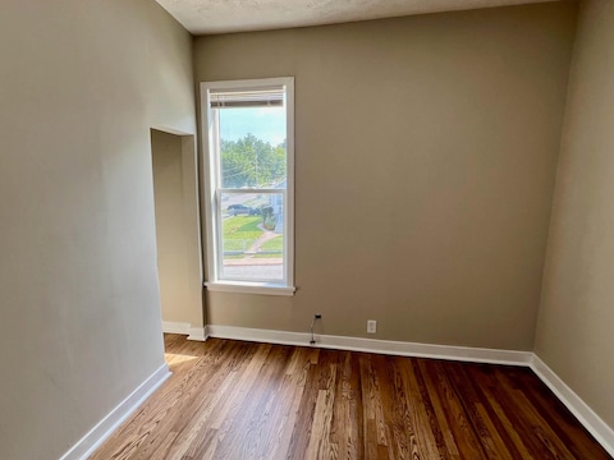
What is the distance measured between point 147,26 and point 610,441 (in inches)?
147

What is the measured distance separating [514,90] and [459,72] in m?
0.41

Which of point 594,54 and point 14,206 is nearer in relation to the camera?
point 14,206

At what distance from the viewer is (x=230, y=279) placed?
10.7 feet

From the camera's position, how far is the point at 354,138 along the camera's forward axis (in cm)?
284

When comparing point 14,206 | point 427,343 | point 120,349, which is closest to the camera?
point 14,206

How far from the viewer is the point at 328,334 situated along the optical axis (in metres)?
3.09

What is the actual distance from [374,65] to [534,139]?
4.26 ft

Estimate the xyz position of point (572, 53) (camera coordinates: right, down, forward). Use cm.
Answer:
(182, -122, 253)

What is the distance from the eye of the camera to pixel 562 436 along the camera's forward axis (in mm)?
2034

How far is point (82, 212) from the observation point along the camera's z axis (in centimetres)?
176

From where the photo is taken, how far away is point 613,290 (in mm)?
2012

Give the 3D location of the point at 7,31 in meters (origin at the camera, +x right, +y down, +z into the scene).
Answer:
(-1.20, -0.79, 1.37)

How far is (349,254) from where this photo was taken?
2.97m

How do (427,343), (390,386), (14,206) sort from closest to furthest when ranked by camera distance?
(14,206), (390,386), (427,343)

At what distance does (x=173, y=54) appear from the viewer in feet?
8.65

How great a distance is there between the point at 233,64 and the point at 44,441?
112 inches

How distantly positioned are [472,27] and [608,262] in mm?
1825

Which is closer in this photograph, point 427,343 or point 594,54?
point 594,54

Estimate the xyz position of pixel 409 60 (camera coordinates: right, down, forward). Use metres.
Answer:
(0.77, -1.27, 2.72)

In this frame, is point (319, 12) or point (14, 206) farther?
point (319, 12)

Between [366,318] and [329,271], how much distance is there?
0.53m

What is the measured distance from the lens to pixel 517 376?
8.76 ft
